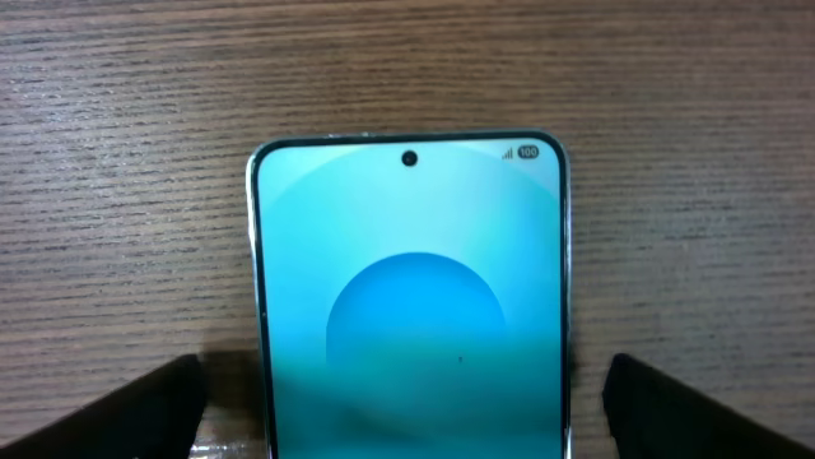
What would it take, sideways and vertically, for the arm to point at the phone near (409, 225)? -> Right: 0.1 centimetres and up: 3.0 centimetres
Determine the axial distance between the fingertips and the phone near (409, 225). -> 1.8 centimetres
